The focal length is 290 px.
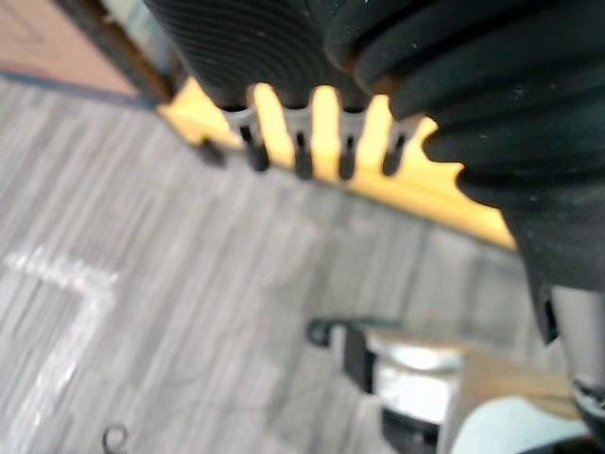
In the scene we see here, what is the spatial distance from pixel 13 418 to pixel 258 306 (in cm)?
47.4

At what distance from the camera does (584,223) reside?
76mm

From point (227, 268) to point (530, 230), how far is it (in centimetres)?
52.4

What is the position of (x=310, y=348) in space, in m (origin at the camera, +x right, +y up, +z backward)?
(0.001, -0.210, -0.523)

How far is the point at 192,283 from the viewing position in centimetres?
54.6

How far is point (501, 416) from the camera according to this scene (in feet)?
0.485

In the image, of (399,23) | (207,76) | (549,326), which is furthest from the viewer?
(549,326)

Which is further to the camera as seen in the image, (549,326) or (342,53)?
(549,326)

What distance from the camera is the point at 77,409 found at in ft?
1.630

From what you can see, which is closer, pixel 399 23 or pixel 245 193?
pixel 399 23

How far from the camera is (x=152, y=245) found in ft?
1.839

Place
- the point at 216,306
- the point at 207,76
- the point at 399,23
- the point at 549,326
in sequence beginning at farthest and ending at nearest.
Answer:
the point at 216,306
the point at 549,326
the point at 207,76
the point at 399,23

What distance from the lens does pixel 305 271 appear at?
553mm

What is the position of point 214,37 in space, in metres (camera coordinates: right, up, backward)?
(-0.024, 0.049, -0.071)

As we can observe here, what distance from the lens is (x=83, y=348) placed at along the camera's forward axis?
0.517m

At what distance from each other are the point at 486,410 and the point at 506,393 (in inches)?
0.58

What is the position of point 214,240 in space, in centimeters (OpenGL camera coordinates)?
(-19.1, -1.1, -56.4)

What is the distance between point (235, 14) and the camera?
0.066 metres

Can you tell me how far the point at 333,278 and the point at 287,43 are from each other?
499mm

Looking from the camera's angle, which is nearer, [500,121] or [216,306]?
[500,121]

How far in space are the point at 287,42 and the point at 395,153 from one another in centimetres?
8.2

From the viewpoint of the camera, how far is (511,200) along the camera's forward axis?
0.253ft

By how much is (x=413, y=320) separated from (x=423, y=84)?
0.538 m
